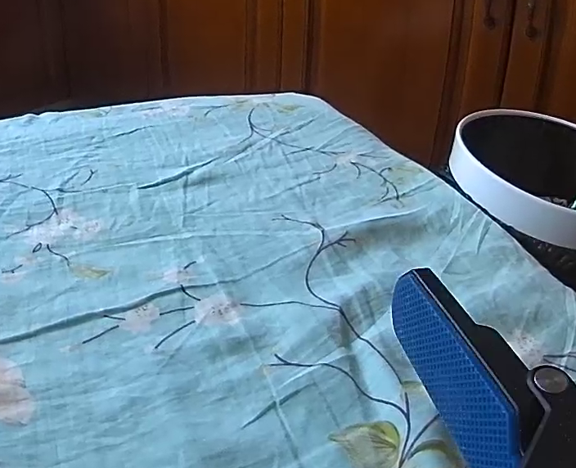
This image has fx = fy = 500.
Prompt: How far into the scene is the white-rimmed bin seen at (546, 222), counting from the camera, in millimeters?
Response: 335 millimeters from the camera.

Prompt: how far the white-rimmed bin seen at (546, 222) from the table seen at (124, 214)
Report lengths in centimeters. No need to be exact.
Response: Around 30 centimeters, point to point.

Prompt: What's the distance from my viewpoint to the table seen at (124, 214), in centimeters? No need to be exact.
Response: Somewhere near 34 centimeters.

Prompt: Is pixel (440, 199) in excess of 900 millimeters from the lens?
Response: No.

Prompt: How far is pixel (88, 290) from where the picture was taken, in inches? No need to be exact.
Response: Around 11 inches.

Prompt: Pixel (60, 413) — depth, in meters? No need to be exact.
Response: Its depth is about 0.21 meters.

